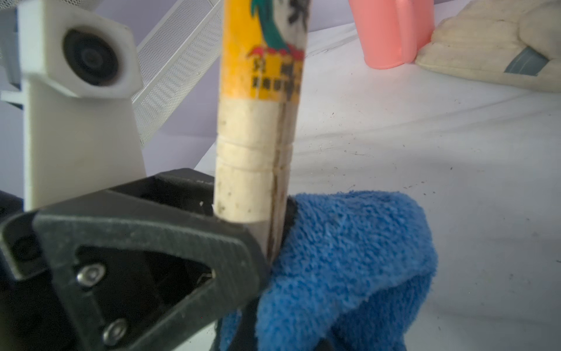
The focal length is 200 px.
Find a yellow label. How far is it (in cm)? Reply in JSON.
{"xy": [246, 77], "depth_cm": 4.8}
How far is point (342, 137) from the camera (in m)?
0.28
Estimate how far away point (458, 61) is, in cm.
22.1
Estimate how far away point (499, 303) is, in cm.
13.4
